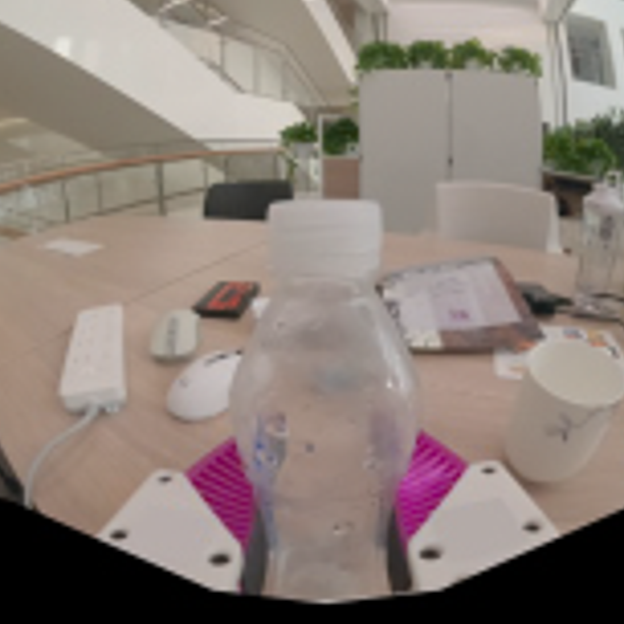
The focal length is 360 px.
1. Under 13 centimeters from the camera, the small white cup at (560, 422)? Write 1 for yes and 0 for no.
0
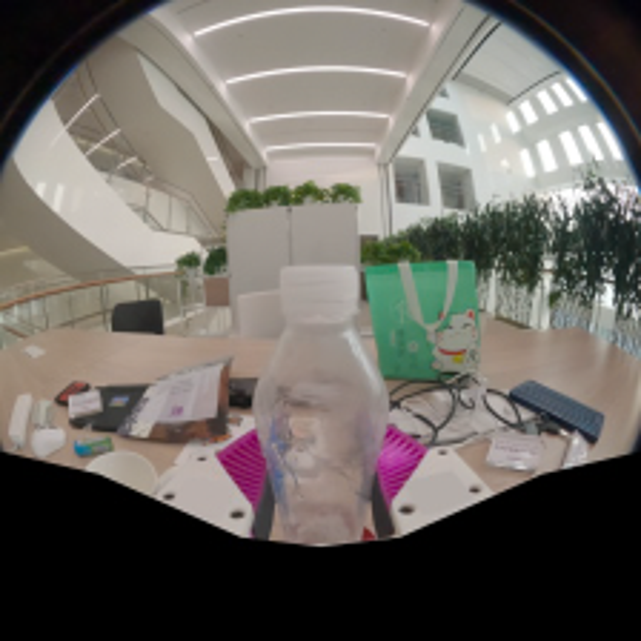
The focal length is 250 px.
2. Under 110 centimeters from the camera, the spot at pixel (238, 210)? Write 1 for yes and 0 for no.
0
